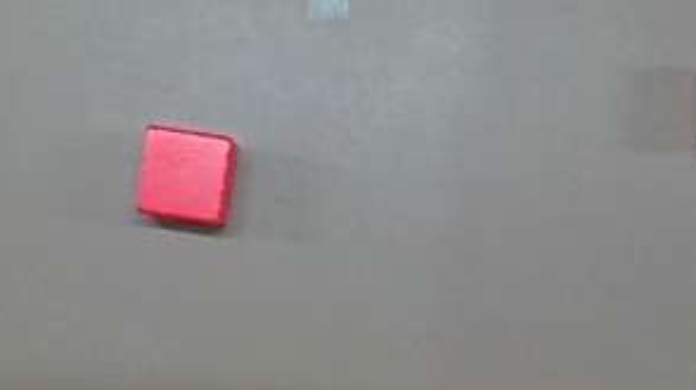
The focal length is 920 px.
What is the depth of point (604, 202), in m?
0.553
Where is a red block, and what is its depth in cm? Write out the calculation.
Pixel: (188, 166)
Edge pixels: (141, 169), (233, 182)
Span in the image = sqrt((233 - 141)^2 + (182 - 169)^2) = 93 px
True span ≈ 5.1 cm
Distance from the camera = focal length * true span / span in the image = 920 * 5.1 / 93 = 50.5 cm
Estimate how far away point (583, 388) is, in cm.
56.8
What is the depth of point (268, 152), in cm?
55.1
